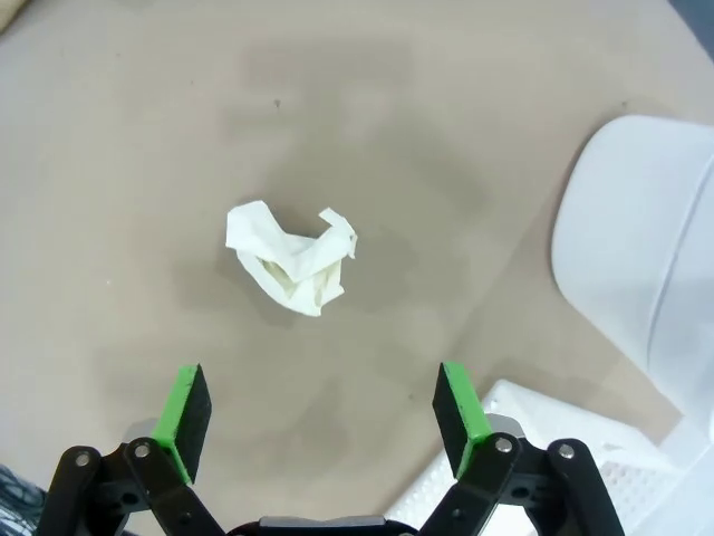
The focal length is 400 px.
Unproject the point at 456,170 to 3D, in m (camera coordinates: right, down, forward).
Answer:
(0.050, -0.054, 0.195)

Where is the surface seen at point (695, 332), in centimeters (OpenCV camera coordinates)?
(12.3, 2.0, 11.0)

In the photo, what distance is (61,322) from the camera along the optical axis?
202 mm

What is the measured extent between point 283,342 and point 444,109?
14.9 centimetres

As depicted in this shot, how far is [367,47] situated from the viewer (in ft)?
0.551

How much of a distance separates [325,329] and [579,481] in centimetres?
16.1

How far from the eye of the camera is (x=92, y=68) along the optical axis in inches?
6.01

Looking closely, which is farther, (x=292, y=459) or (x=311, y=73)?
(x=292, y=459)

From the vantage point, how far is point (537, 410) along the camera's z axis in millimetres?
257

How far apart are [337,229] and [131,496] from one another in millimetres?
132

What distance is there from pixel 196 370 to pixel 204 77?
13.1 cm

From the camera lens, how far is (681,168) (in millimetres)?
129

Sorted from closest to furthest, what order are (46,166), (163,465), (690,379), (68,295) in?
1. (163,465)
2. (690,379)
3. (46,166)
4. (68,295)

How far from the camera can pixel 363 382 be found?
23.8 centimetres

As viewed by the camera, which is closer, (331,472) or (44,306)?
(44,306)

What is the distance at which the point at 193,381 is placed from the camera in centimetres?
12.2

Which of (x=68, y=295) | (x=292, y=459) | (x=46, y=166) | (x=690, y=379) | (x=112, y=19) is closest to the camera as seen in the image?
(x=690, y=379)

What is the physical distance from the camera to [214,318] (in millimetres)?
211

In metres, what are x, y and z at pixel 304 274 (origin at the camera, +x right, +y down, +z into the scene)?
(-0.024, -0.002, 0.180)

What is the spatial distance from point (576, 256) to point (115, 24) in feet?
0.869

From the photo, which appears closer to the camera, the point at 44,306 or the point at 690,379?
the point at 690,379

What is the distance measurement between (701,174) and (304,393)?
236 millimetres

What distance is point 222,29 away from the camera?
156mm
